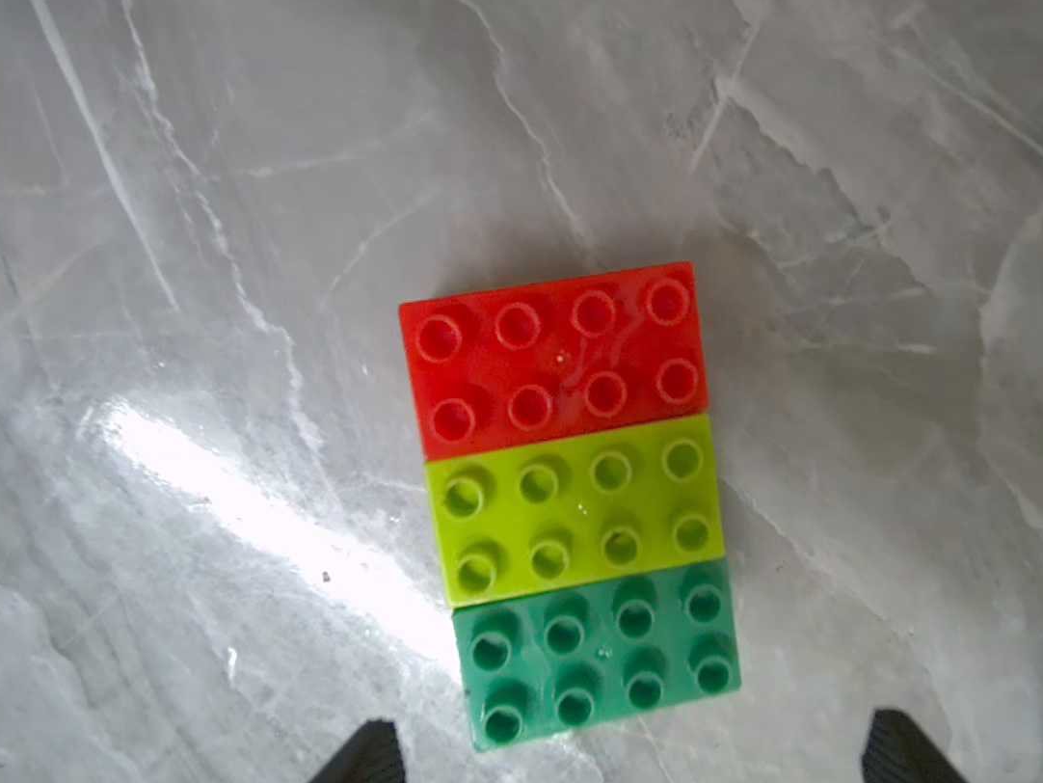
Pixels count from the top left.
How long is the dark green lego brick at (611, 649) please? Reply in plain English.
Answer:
6.3 cm.
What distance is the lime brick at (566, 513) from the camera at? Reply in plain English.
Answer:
Roughly 14.5 cm.
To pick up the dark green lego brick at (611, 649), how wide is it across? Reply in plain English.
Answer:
I'd estimate 3.1 cm.
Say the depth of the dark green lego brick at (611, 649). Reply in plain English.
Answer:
Somewhere near 15.0 cm.
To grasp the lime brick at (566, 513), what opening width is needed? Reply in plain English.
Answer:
Somewhere near 3.1 cm.
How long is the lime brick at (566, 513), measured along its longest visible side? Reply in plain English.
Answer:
About 6.3 cm, I think.
